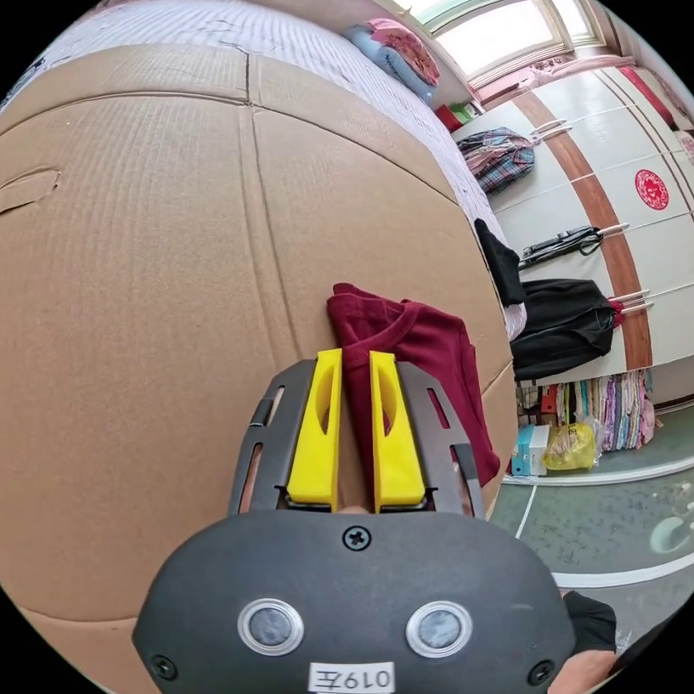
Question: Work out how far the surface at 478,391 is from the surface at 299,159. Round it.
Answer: 51 centimetres

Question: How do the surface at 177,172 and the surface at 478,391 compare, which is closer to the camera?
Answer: The surface at 177,172

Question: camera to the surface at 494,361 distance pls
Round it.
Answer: 64 centimetres

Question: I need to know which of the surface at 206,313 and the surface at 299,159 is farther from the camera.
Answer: The surface at 299,159

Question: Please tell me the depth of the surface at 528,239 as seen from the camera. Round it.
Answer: 189 centimetres

